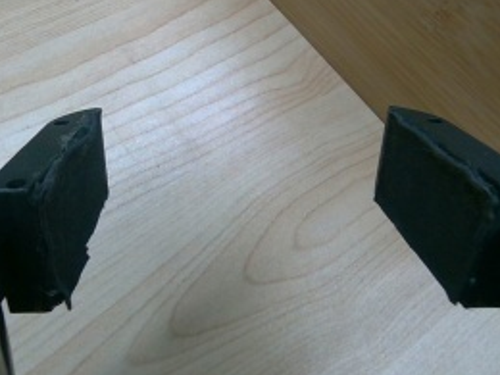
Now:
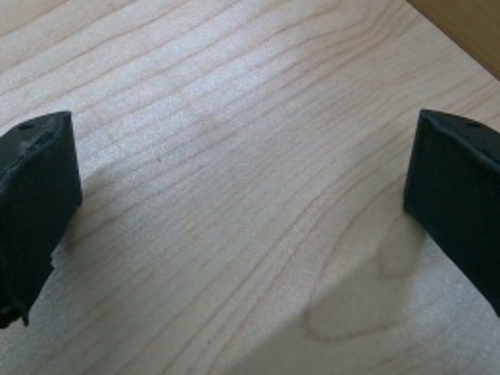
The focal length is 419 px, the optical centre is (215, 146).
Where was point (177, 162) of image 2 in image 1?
[170, 169]
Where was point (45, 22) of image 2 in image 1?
[85, 68]
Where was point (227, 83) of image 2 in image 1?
[207, 119]
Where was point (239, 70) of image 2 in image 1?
[215, 110]
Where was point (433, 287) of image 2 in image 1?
[326, 256]
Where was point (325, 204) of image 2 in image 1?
[264, 201]
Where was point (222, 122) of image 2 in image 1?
[201, 144]
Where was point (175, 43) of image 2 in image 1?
[174, 89]
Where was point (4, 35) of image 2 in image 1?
[57, 75]
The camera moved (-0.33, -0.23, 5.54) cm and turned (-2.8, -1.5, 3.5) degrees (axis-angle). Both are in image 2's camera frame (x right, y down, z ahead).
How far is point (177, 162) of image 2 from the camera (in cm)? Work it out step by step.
Same point in image 1: (170, 169)
Lens distortion: small
Without the rotation = (170, 169) rotated by (2.8, 1.5, -3.5) degrees = (182, 151)
Shift in y = 151 − 162 = -11 px
Pixels from centre = 151 − 146 = 5 px
Depth = (focal length × move down − pixels from centre × move ahead) ÷ shift = (419 × (-0.23) − 5 × 5.54) ÷ (-11) = (-96.37 − 27.7) ÷ (-11) = -124.07 ÷ (-11) = 11.3 cm
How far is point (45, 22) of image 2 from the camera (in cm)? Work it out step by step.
Same point in image 1: (85, 68)
Lens distortion: small
Without the rotation = (85, 68) rotated by (2.8, 1.5, -3.5) degrees = (91, 55)
Shift in x = 91 − 45 = 46 px
Pixels from centre = 91 − 215 = -124 px
Depth = (focal length × move right − pixels from centre × move ahead) ÷ shift = (419 × (-0.33) − (-124) × 5.54) ÷ 46 = (-138.27 − (-686.96)) ÷ 46 = 548.69 ÷ 46 = 11.9 cm
